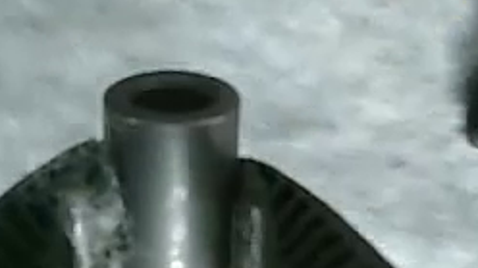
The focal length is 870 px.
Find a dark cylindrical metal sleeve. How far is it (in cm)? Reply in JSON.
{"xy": [170, 122], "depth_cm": 11.0}
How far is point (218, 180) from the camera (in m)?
0.115
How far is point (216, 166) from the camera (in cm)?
11.4
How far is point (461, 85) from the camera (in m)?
0.190
